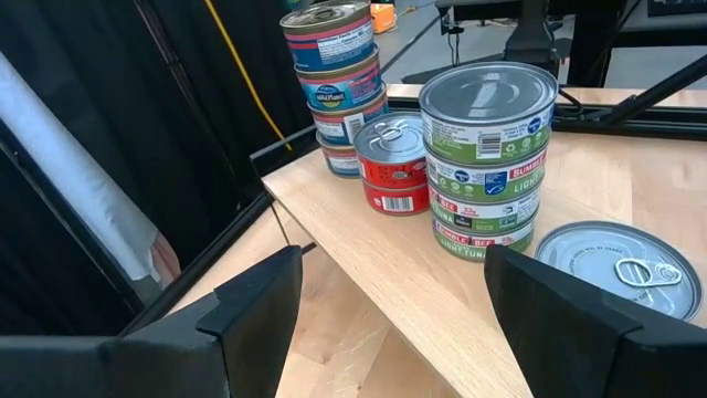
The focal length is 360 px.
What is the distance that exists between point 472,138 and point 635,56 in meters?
0.952

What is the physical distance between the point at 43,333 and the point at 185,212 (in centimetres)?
61.0

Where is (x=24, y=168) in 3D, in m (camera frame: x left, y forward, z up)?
(0.983, 1.049, 0.101)

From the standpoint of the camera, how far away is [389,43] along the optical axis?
393.8cm

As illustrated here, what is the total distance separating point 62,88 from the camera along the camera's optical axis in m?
1.029

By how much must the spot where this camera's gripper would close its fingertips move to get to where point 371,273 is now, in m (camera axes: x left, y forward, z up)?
(-0.003, 0.195, -0.041)

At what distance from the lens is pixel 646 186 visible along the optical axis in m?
0.516

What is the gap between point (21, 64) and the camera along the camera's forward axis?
933 millimetres

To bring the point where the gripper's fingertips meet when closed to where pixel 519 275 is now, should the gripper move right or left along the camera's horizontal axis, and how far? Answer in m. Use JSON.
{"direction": "right", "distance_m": 0.029}

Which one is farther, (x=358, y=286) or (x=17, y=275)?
(x=17, y=275)

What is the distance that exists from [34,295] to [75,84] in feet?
2.216

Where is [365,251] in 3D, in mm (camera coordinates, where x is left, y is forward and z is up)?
(-8, 326, -44)

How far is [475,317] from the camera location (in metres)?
0.255

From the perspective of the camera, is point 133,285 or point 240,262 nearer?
point 240,262

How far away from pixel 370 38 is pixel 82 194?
1.207m

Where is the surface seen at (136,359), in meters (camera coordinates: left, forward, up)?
(0.026, 0.041, -0.018)

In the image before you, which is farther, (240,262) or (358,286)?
(240,262)

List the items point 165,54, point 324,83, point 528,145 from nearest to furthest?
point 528,145 → point 324,83 → point 165,54

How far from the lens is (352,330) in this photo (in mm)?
438

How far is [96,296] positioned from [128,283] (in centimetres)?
11.2

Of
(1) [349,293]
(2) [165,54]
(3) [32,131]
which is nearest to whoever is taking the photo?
(1) [349,293]

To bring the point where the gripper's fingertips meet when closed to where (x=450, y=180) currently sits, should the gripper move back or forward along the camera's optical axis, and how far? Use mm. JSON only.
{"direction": "forward", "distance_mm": 140}

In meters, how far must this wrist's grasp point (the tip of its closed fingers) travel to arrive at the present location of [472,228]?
0.174

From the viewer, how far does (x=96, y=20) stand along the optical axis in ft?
3.969

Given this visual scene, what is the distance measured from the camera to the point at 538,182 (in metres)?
0.247

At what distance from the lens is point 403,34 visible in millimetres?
4077

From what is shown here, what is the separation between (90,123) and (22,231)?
15.07 inches
